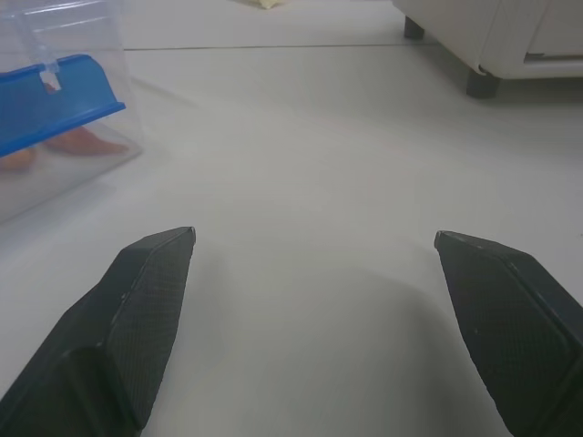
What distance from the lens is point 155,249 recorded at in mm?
75

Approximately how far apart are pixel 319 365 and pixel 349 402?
12 millimetres

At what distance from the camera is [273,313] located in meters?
0.105

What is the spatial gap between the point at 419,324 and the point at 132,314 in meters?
0.074

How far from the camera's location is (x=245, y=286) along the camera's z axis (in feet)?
0.367

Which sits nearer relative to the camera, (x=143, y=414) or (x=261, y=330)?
(x=143, y=414)

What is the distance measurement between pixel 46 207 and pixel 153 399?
115mm

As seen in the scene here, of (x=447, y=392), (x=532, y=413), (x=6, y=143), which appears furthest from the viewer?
(x=6, y=143)

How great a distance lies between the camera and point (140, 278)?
67 mm

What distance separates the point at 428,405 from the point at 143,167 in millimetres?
148

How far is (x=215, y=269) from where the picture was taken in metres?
0.117

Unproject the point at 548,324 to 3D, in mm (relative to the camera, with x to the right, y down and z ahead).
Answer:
(43, 17, 59)

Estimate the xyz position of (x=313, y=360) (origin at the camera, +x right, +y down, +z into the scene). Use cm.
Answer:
(0.6, 3.7, 9.4)

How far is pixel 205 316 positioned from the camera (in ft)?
0.343

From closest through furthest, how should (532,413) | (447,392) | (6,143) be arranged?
(532,413), (447,392), (6,143)

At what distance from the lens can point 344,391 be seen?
0.088m

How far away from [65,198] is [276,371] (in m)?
0.120

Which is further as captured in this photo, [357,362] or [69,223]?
[69,223]

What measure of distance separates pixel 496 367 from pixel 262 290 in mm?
64

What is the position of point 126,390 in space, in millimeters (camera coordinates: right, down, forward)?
(-28, 29, 60)

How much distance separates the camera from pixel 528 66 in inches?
7.13

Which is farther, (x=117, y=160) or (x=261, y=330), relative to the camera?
(x=117, y=160)

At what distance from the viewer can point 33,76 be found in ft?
0.406
